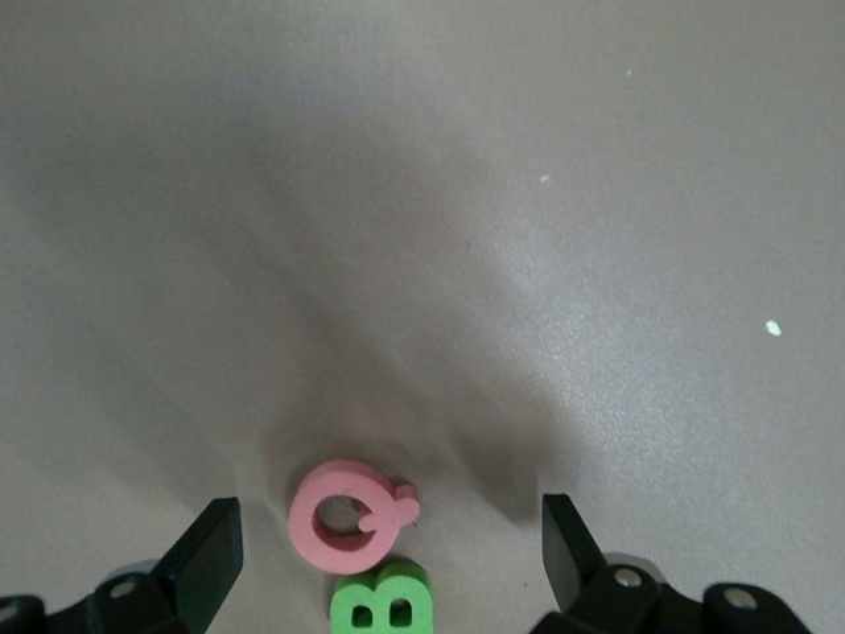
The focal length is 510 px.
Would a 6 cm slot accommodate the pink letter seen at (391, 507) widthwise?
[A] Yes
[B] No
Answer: [A] Yes
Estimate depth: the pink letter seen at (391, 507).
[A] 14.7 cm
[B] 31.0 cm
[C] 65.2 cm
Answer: [A] 14.7 cm
